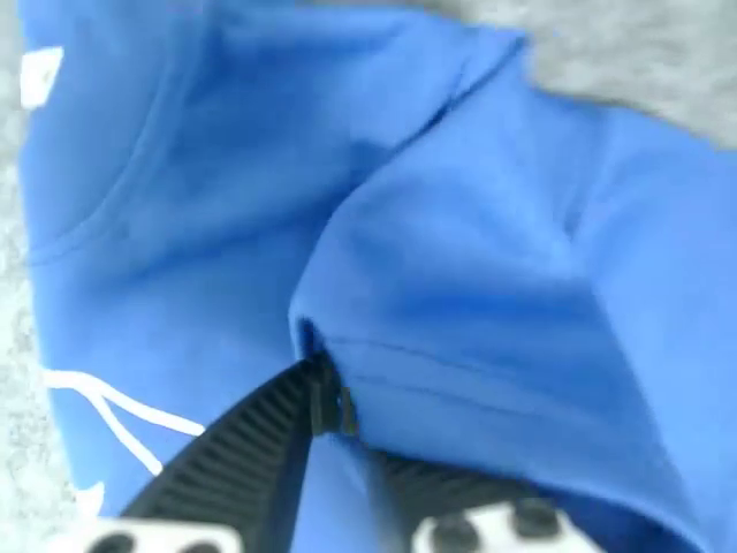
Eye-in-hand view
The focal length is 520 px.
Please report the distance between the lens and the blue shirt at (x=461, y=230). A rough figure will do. About 5 inches
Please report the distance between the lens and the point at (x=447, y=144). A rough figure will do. About 5 inches
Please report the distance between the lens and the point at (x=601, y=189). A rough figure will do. About 5 inches
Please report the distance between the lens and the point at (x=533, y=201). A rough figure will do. About 5 inches
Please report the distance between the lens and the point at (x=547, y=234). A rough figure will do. About 5 inches
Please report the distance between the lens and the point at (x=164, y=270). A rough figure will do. About 5 inches
